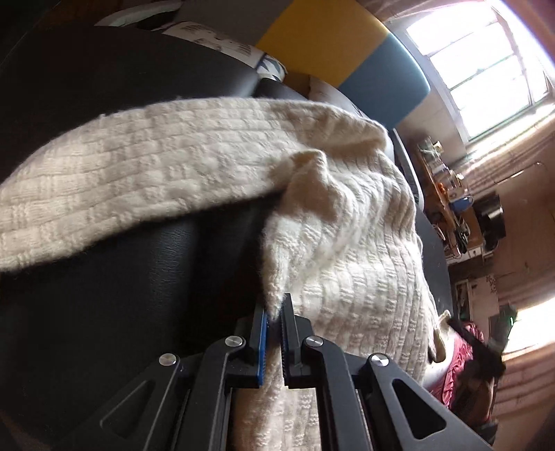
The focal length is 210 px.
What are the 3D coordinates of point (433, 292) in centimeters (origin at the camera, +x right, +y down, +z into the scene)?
(37.3, 12.0, 38.1)

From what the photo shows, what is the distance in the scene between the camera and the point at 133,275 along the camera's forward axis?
0.110m

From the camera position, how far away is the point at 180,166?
0.137m

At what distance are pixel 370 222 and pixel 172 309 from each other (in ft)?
0.541

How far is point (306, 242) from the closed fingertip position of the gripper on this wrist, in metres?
0.040

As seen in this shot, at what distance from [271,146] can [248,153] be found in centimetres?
2.4

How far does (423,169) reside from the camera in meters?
1.091

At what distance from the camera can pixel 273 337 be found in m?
0.103

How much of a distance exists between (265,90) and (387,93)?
72.8cm

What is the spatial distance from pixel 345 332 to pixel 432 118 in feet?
4.737

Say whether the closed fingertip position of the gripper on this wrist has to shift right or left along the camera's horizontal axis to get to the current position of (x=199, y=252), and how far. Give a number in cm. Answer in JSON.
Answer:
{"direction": "left", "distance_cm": 4.9}

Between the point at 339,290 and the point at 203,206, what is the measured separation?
0.368ft

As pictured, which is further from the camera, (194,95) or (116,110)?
(194,95)

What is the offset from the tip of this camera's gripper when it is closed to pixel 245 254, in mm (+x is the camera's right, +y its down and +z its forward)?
(-20, -25, 23)

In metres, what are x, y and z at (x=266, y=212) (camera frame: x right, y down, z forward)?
(-0.005, -0.023, 0.169)

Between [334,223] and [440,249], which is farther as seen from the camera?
[440,249]

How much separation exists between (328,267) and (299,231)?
3.5cm

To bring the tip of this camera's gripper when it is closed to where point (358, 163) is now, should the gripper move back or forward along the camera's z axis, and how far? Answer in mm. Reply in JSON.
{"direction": "forward", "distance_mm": 57}

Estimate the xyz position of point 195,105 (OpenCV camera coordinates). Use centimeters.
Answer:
(-7.0, -12.2, 15.5)

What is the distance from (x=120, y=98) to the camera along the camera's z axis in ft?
0.439

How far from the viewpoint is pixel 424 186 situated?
108.8cm

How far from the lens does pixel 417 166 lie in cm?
114.4

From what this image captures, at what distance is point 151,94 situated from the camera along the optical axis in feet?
0.507

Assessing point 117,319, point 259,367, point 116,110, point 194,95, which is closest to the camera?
point 259,367

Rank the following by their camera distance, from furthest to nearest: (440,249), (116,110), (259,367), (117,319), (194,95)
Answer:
(440,249) > (194,95) > (116,110) > (117,319) > (259,367)

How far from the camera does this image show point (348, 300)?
0.136 metres

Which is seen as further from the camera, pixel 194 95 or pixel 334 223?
pixel 194 95
